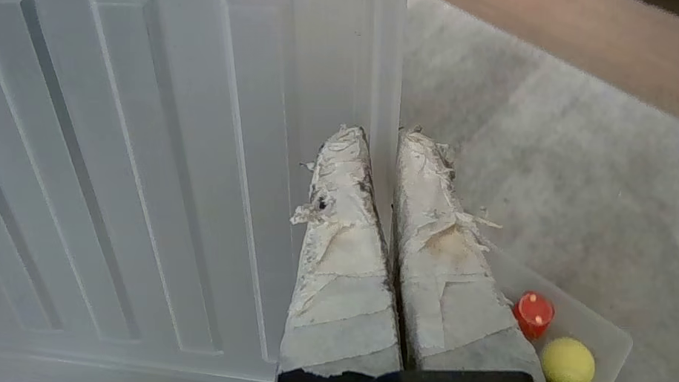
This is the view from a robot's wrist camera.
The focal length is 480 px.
farther from camera: pixel (605,333) or pixel (674,66)?
a. pixel (674,66)
b. pixel (605,333)
=> a
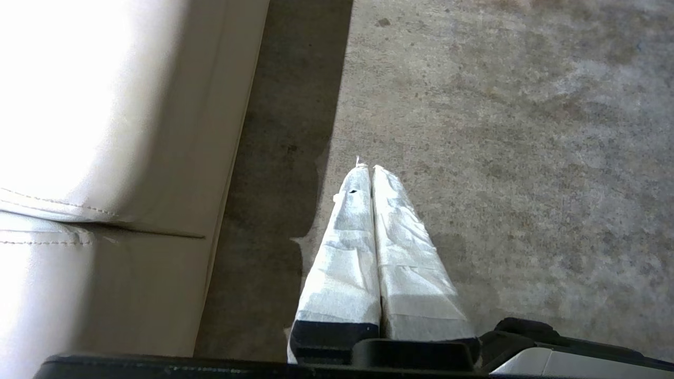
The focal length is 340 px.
farther from camera: the sofa at pixel (106,158) or pixel (493,111)?
a. the sofa at pixel (106,158)
b. pixel (493,111)
=> b
